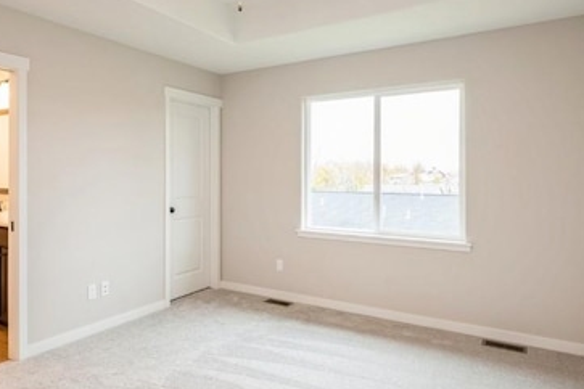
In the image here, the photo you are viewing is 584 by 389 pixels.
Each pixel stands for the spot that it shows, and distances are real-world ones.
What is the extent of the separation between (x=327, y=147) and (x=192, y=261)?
189 cm

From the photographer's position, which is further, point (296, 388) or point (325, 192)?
point (325, 192)

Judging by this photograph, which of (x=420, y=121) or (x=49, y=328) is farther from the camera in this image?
(x=420, y=121)

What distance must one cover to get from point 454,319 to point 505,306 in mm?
409

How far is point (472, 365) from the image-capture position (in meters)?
3.17

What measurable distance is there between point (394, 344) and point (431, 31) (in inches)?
97.0

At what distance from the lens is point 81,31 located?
332 centimetres

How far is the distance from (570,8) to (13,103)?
392 centimetres

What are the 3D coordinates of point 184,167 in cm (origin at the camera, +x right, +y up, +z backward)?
(-115, 29, -460)

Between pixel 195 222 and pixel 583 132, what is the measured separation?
3530mm

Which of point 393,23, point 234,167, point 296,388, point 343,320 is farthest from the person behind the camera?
point 234,167

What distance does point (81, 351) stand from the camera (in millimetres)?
3160

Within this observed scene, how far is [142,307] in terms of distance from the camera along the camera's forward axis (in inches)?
156

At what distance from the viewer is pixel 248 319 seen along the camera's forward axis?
396 centimetres

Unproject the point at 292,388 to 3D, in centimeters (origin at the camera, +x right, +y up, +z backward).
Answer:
(-1, -117, -274)

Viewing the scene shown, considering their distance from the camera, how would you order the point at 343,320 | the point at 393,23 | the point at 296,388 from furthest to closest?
the point at 343,320 → the point at 393,23 → the point at 296,388

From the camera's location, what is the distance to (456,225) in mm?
3877

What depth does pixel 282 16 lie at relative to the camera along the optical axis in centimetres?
350

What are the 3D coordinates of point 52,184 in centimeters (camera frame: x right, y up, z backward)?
(-179, 8, -317)

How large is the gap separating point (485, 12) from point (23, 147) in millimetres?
3368

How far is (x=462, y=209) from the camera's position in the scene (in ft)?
12.5

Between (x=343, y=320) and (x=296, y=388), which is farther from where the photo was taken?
(x=343, y=320)

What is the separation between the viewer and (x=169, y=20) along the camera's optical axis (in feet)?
10.2
